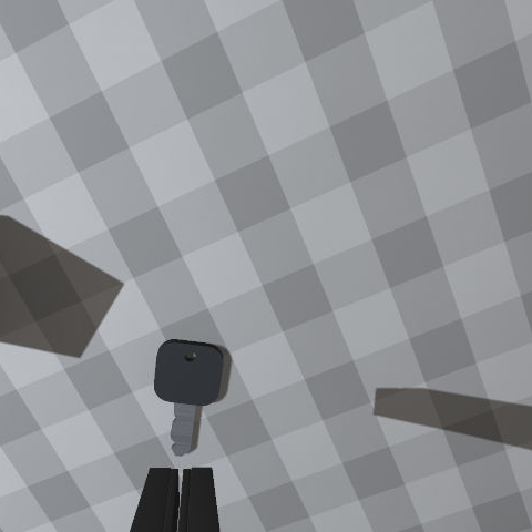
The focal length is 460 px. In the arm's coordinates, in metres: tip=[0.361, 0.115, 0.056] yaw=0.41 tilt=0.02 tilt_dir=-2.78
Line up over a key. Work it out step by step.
Key: at (186, 384)
Spot straight below the gripper: (194, 366)
Offset right in the picture ≈ -0.003 m
Offset up in the picture ≈ -0.007 m
Picture right, in the arm's axes = (cos(yaw), sin(yaw)) = (cos(0.41), sin(0.41)) = (0.917, 0.399)
Picture up, in the arm's axes = (-sin(yaw), cos(yaw)) = (-0.399, 0.917)
Move = offset right · picture right + offset up · picture up = -0.003 · (0.917, 0.399) + (-0.007) · (-0.399, 0.917) = (0.000, -0.008) m
Goal = tip + move = (0.361, 0.115) + (0.000, -0.008) = (0.361, 0.107) m
Distance to move = √(0.000² + (-0.008)²) = 0.008 m
Lined up before moving (within 0.02 m)? 0.008 < 0.02, so yes
